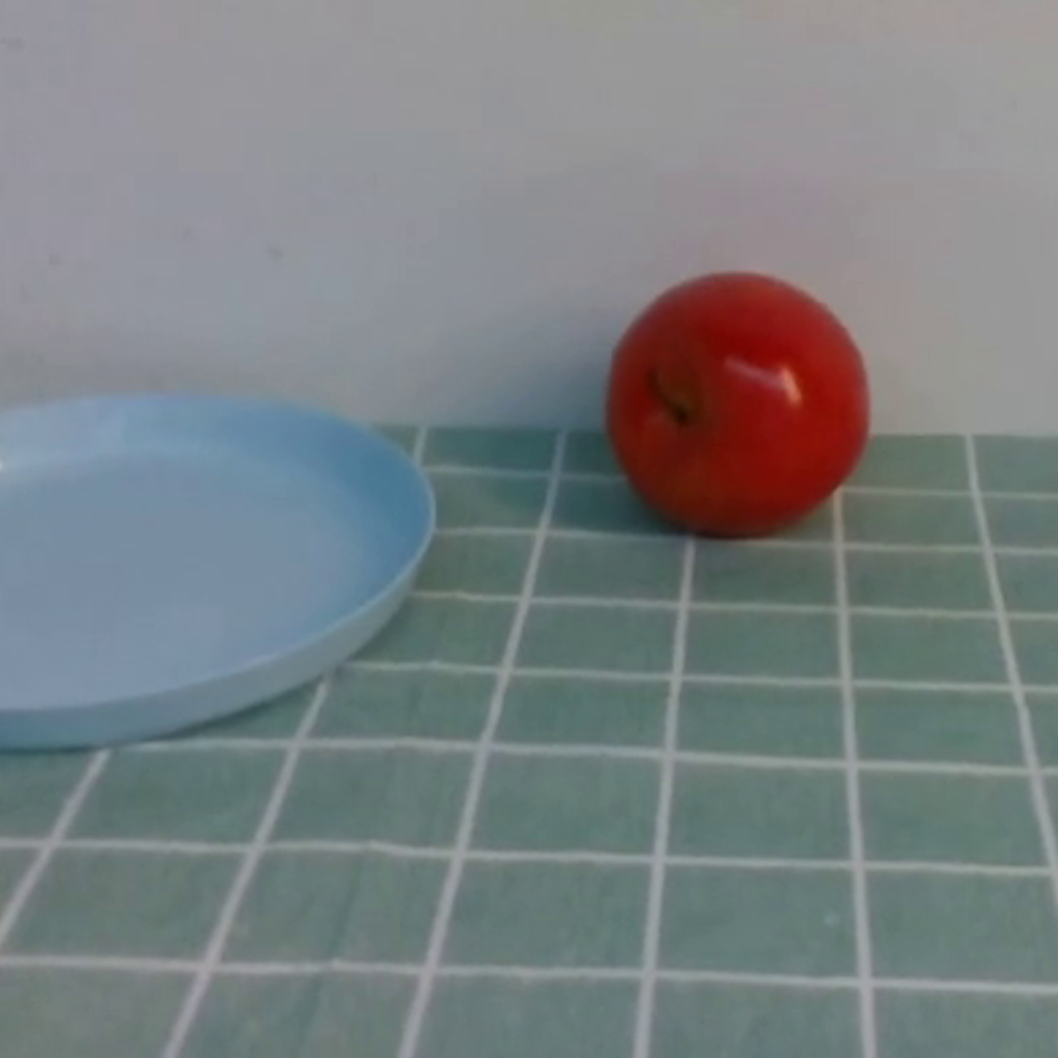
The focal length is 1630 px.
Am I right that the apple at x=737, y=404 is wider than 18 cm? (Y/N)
N

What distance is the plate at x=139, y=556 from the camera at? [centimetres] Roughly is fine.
roughly 46 cm

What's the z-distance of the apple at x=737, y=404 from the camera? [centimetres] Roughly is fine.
roughly 45 cm

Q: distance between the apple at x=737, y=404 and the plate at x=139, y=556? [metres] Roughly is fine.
roughly 0.17 m

